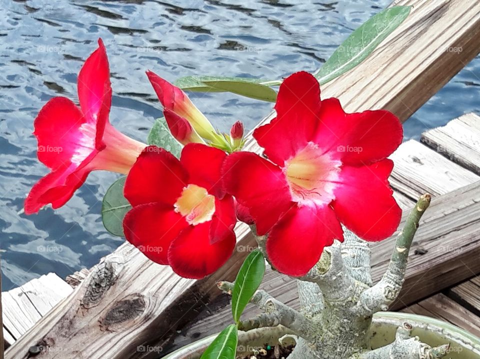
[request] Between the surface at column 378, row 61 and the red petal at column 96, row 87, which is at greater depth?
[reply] The surface at column 378, row 61.
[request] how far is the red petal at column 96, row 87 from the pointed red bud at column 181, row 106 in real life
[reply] 0.043 metres.
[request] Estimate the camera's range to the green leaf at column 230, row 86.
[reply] 0.438 metres.
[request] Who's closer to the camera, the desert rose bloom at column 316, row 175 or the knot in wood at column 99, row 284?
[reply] The desert rose bloom.
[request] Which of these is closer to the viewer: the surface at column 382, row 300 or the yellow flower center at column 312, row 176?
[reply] The yellow flower center at column 312, row 176.
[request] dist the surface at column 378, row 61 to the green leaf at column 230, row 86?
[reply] 0.241 metres.
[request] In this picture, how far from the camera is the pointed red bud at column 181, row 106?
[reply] 0.426 metres.
